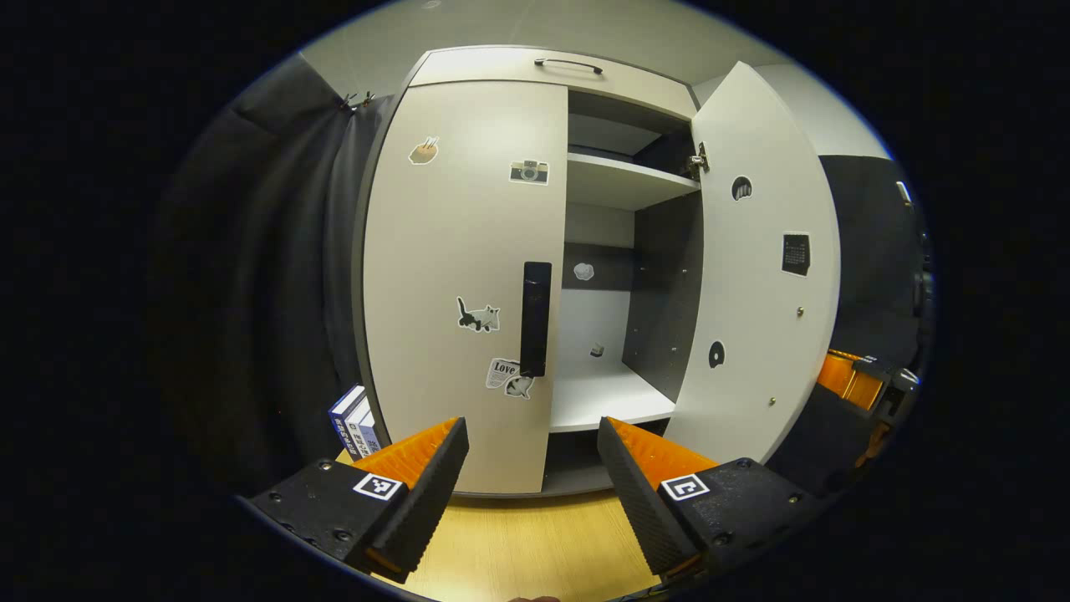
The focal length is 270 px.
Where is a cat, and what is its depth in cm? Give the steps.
Location: (477, 315)
Endpoints: (459, 312), (499, 324)
Size in pixels = sqrt((499 - 459)^2 + (324 - 312)^2) = 42 px
Physical size ≈ 4.8 cm
Depth = focal length * physical size / size in pixels = 270 * 4.8 / 42 = 30.9 cm
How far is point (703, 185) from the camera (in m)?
0.32
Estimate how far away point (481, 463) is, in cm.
34.4
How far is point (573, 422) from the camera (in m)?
0.37
